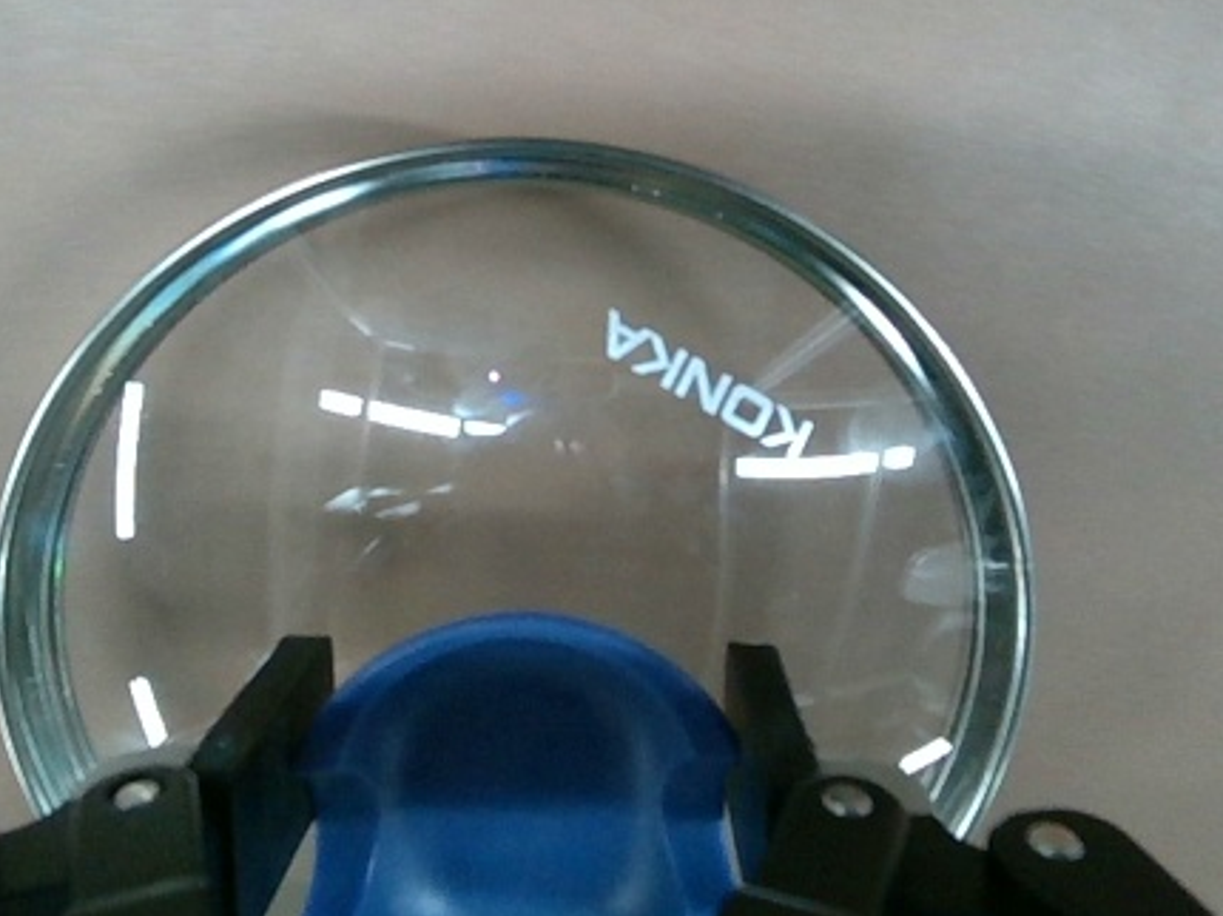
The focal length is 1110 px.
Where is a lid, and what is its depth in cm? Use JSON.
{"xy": [450, 385], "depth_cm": 21.2}
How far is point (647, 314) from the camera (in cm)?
21.1
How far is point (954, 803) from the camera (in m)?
0.20
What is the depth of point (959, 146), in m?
0.22
